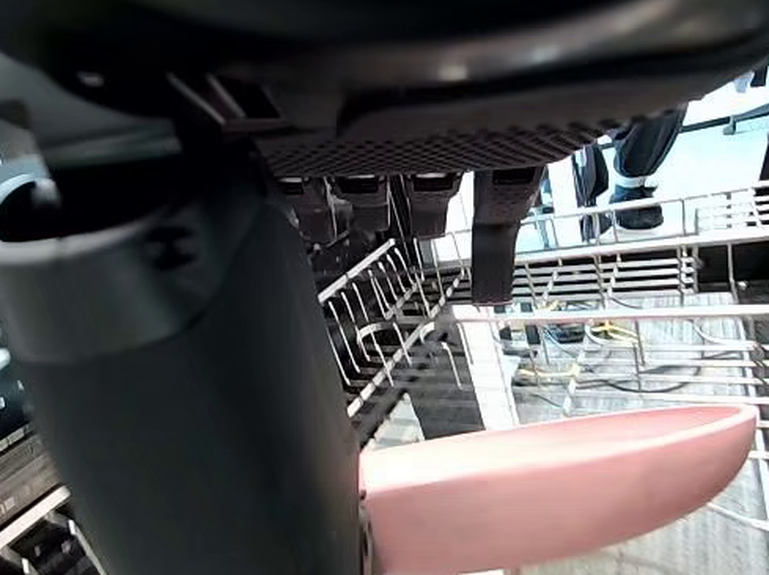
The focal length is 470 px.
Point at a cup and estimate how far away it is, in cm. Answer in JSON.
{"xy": [562, 487], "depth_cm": 10.5}
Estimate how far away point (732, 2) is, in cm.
4.4
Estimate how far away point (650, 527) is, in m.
0.112
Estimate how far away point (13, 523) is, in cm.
23.2
